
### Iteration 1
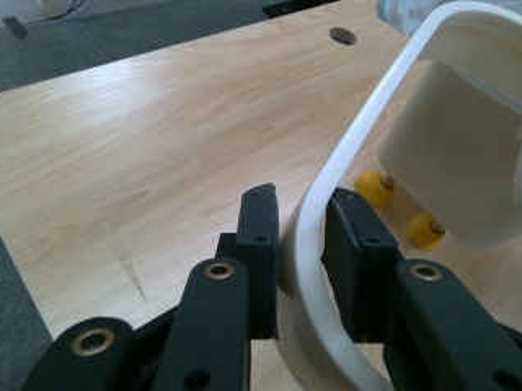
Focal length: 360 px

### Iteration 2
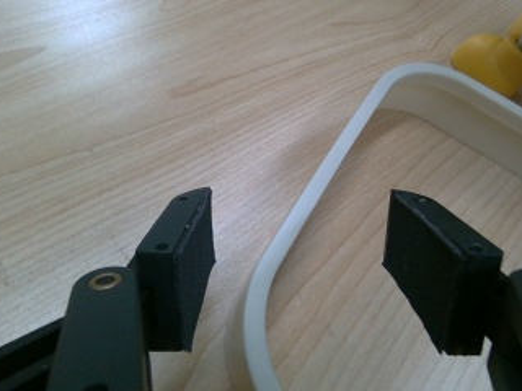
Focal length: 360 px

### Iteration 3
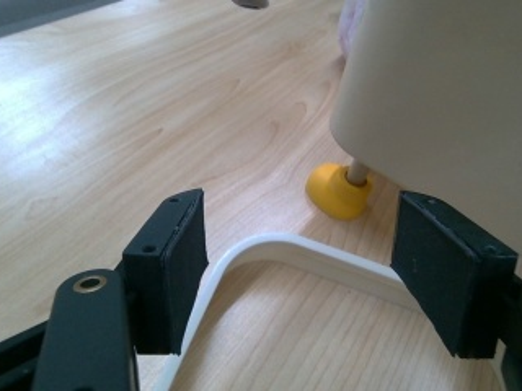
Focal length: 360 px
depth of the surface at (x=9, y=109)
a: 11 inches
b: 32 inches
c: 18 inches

a

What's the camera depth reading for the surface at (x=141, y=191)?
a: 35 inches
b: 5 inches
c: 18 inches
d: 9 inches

d

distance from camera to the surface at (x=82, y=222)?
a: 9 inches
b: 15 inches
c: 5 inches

a

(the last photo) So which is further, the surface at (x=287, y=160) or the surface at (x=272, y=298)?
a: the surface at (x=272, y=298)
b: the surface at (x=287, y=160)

b

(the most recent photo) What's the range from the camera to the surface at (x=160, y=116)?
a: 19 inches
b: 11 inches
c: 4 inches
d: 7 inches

b

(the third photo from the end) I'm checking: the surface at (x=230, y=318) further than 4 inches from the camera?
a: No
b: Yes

a

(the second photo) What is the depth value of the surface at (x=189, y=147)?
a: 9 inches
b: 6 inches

b

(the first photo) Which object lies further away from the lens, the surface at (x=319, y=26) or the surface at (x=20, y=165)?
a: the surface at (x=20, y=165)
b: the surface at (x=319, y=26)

b

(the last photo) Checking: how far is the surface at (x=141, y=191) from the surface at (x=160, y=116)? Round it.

3 inches

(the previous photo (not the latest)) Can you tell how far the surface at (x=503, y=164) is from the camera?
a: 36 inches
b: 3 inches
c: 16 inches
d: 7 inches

d

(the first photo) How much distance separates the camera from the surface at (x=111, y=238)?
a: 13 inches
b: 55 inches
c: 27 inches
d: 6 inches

a

